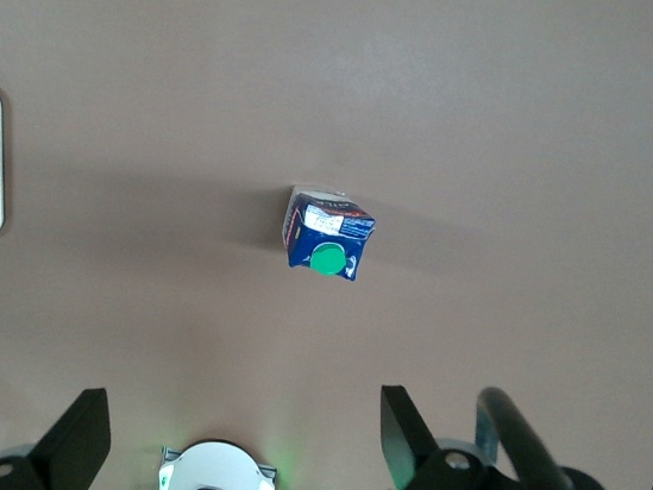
What would it take, sideways and vertically, for the arm to point at the milk, in centimetres? Answer in JSON. Positive means left and down. -> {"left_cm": -6.4, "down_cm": -2.0}
Where along the depth axis is the milk, counting from the camera, in centimetres? Answer in JSON. -> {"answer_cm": 43.9}
